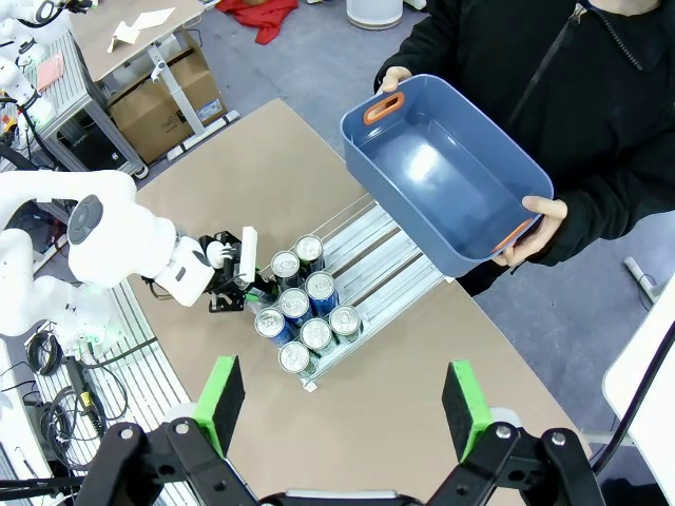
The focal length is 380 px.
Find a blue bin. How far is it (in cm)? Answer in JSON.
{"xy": [435, 160], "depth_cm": 60.1}
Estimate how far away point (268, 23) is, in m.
2.34
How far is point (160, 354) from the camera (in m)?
0.91
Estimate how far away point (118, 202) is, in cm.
41.3
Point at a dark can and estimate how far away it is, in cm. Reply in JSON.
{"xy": [285, 263], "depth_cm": 68.1}
